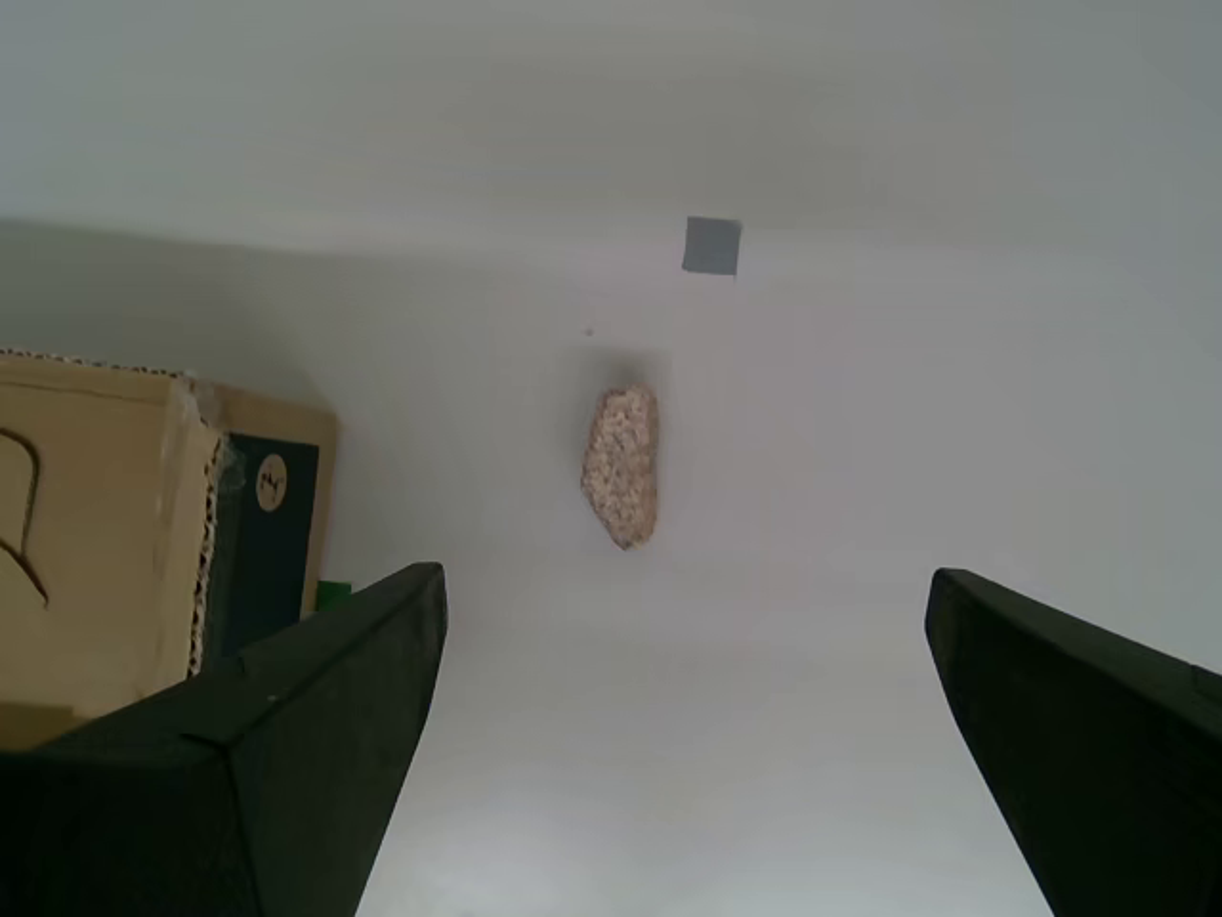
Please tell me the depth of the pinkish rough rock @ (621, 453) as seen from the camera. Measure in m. 0.300 m.
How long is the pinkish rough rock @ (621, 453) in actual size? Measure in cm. 6.5 cm.
